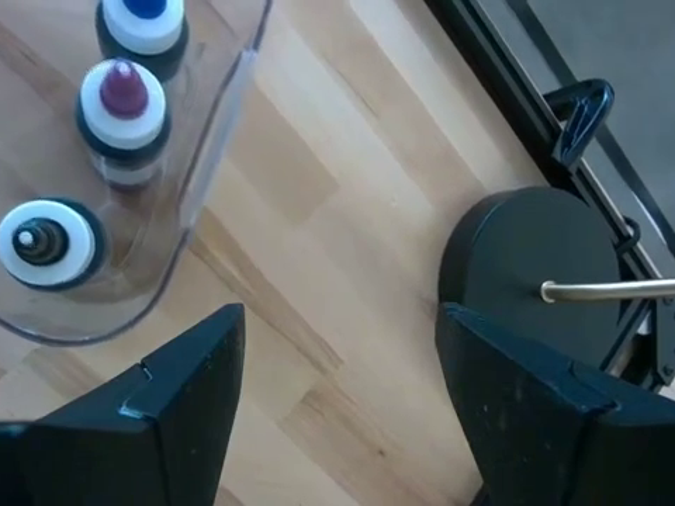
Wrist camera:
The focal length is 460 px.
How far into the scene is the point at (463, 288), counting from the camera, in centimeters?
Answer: 30.2 centimeters
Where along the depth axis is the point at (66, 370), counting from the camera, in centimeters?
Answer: 22.5 centimeters
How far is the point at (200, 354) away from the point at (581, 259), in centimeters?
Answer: 33.7 centimeters
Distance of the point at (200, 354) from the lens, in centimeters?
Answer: 7.6 centimeters
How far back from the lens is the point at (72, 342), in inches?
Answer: 8.9 inches
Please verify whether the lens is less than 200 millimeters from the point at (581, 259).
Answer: nope
